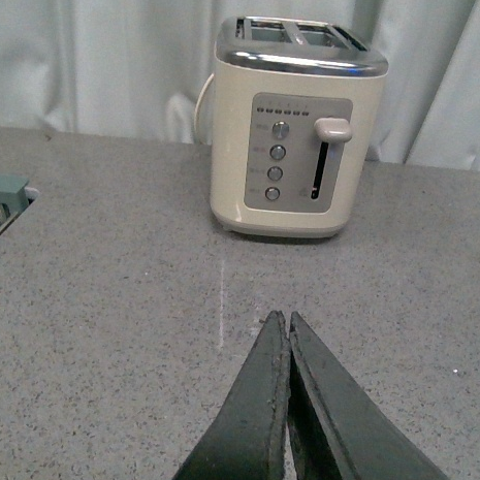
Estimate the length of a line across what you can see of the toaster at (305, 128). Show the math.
Actual span ≈ 14.2 cm
Opposite edges: (212, 124), (369, 131)
Apparent span = √((369 - 212)² + (131 - 124)²) = 157 px
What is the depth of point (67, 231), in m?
0.434
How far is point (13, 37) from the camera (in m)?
0.580
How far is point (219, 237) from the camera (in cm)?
43.9
